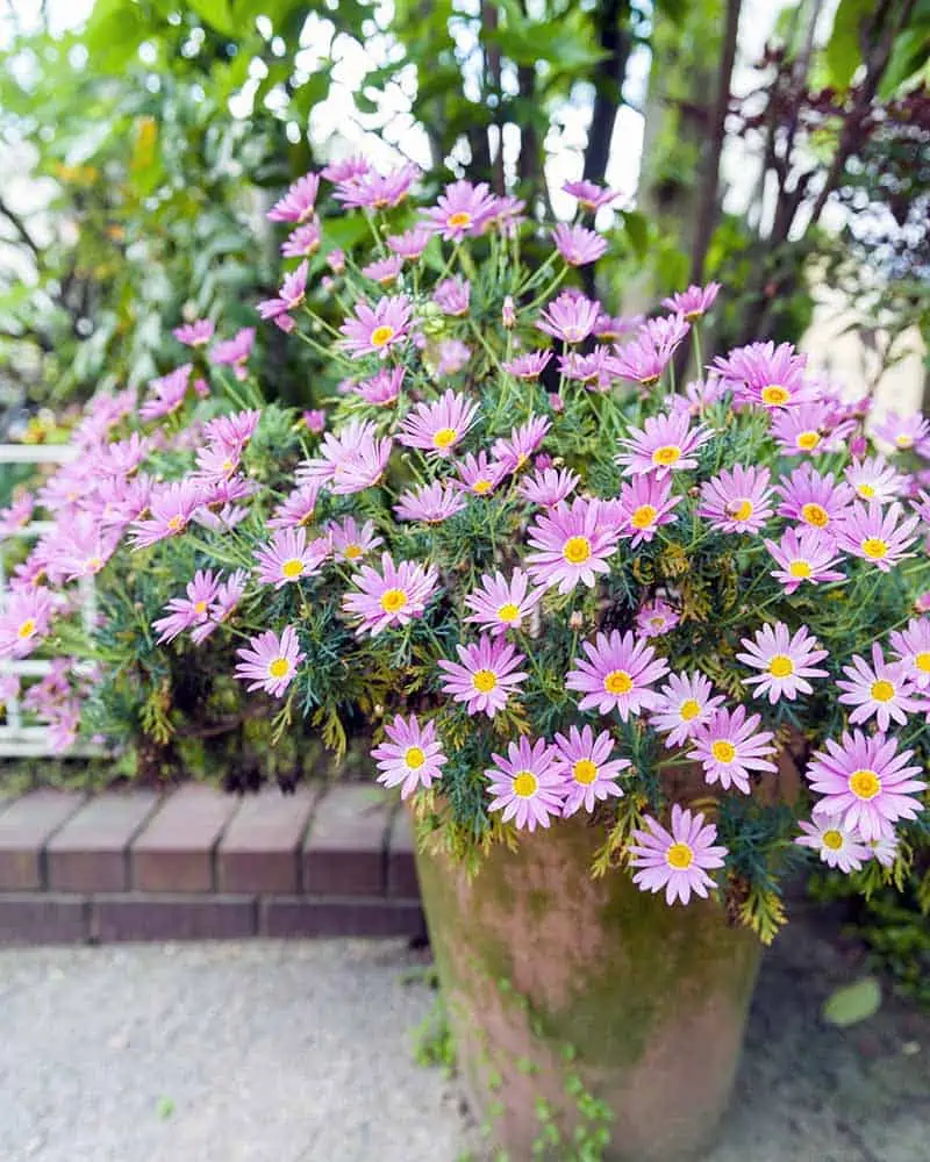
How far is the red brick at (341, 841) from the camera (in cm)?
181.3
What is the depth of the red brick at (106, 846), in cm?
180.9
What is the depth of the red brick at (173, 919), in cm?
181.9
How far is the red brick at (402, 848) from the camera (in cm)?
181.4
